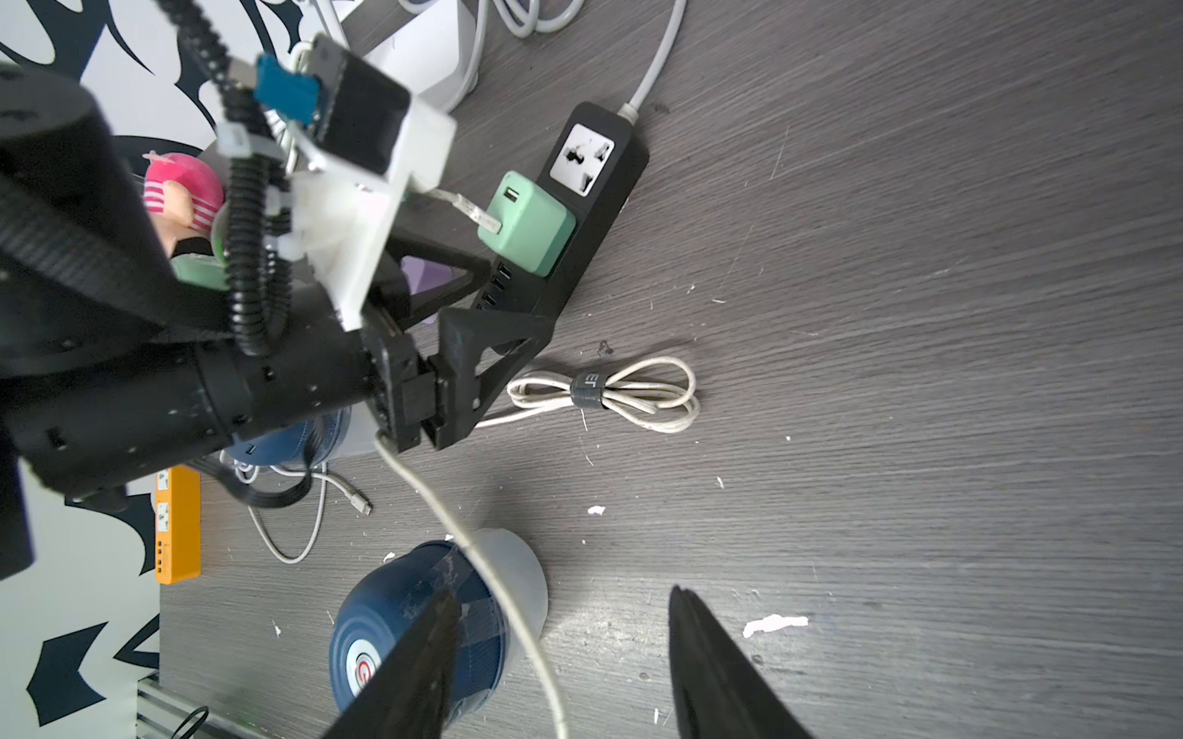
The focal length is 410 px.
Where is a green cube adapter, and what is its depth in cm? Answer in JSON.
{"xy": [532, 237], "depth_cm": 23.3}
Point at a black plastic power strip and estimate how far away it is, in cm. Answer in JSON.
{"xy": [515, 290], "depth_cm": 26.4}
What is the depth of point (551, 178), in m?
0.265
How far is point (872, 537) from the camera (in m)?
0.201
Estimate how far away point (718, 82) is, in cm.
25.1
